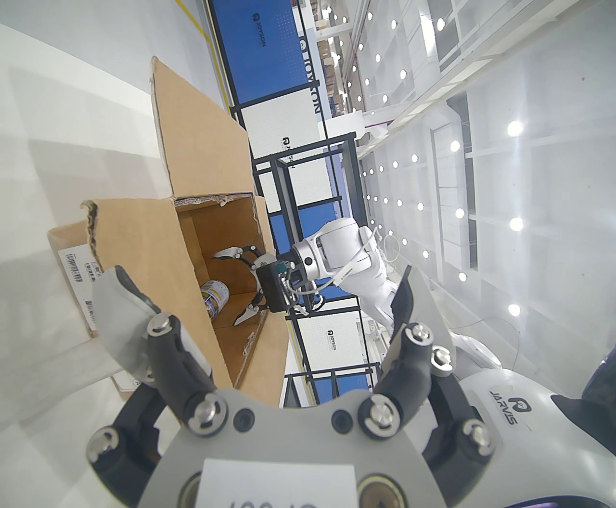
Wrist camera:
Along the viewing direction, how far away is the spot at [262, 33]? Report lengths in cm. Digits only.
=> 262.5
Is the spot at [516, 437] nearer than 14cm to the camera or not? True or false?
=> false
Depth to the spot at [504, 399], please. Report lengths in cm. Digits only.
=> 38.3
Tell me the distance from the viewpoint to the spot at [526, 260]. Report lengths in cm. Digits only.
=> 363.0
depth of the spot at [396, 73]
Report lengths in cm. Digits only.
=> 463.0
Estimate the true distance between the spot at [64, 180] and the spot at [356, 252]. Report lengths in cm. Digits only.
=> 42.3
